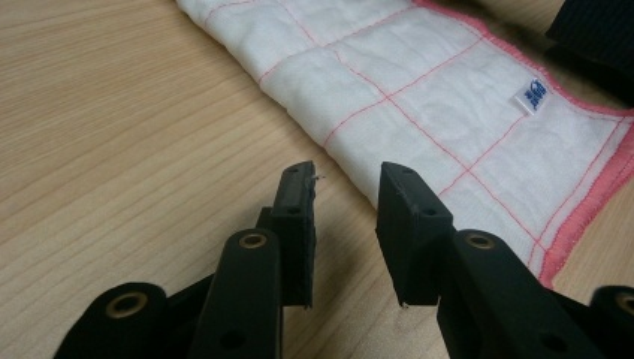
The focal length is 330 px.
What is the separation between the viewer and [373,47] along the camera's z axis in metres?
0.19

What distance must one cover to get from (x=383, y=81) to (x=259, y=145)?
75mm

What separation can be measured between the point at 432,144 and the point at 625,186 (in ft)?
0.32

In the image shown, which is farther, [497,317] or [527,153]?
[527,153]

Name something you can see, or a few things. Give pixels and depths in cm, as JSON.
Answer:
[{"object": "cloth", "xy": [417, 83], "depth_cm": 17.4}]

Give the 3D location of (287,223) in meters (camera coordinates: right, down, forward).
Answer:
(-0.007, 0.010, 0.075)

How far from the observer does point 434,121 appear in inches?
6.34

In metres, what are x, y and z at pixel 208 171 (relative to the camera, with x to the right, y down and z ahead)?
(-0.043, -0.003, 0.129)

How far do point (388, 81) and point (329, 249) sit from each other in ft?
0.32

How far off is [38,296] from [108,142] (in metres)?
0.06

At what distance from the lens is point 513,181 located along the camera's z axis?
0.15 meters

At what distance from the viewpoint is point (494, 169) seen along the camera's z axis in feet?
0.49

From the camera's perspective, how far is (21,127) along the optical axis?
0.420 ft

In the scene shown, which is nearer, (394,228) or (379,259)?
(394,228)

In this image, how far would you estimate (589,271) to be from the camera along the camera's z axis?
128 mm

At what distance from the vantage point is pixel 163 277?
10.6 cm

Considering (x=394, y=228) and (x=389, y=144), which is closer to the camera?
(x=394, y=228)

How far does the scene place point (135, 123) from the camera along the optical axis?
0.14 m
